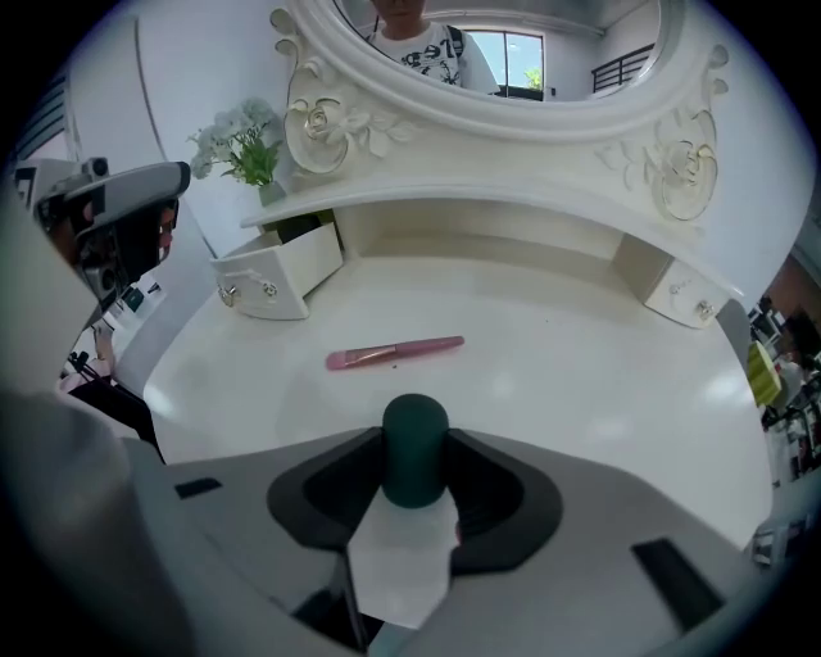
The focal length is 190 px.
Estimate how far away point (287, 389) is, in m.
0.134
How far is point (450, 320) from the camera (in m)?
0.164
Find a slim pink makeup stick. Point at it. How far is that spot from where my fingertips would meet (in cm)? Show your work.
Where the fingertips would meet: pixel (400, 423), depth ~ 10.7 cm
Slim pink makeup stick: pixel (372, 354), depth ~ 14.2 cm
Forward = object depth - fingertip depth = 14.2 - 10.7 = 3.5 cm
Right of the fingertips ~ -2.3 cm
Down from the fingertips ~ -3.7 cm
Straight-line distance = sqrt(forward**2 + right**2 + down**2) = sqrt(3.5**2 + (-2.3)**2 + (-3.7)**2) = 5.6 cm
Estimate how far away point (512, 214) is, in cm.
23.4
